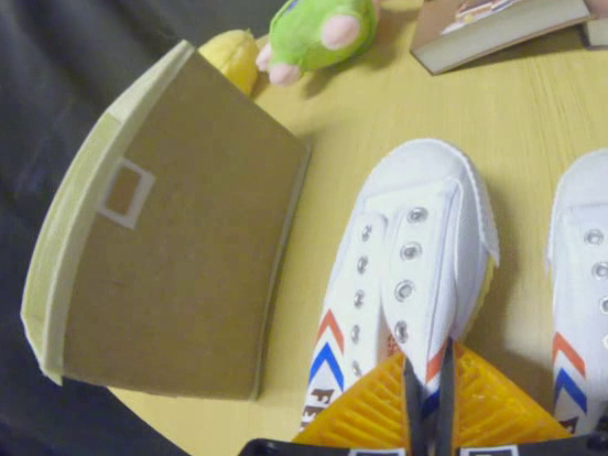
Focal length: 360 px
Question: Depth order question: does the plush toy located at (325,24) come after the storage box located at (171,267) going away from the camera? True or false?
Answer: true

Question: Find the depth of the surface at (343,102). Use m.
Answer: 0.360 m

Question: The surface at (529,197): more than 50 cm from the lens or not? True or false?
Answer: false

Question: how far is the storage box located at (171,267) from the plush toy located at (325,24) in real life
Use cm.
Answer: 28.7 cm

